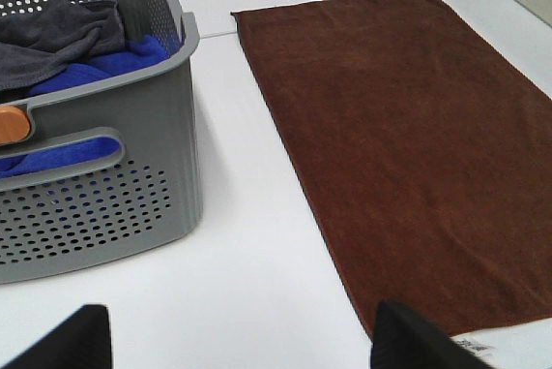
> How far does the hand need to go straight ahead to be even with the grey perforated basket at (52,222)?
Close to 249 millimeters.
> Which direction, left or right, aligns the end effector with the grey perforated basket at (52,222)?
From what I can see, left.
